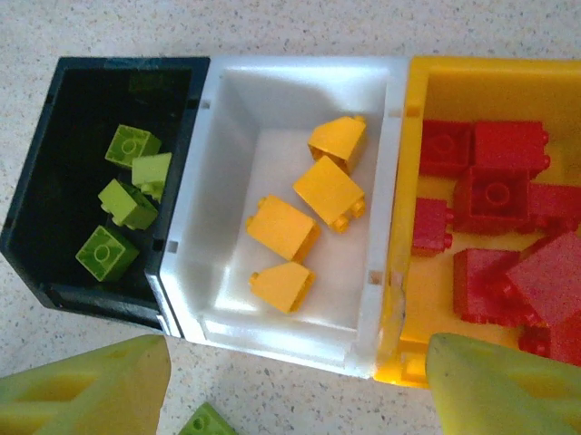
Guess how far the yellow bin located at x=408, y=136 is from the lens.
About 18.4 cm.
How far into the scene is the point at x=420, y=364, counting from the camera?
About 18.9 cm.
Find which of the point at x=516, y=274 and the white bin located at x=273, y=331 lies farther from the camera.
The white bin located at x=273, y=331.
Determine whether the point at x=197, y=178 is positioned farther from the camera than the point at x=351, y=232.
No.
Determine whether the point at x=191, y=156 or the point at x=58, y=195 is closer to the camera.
The point at x=191, y=156.
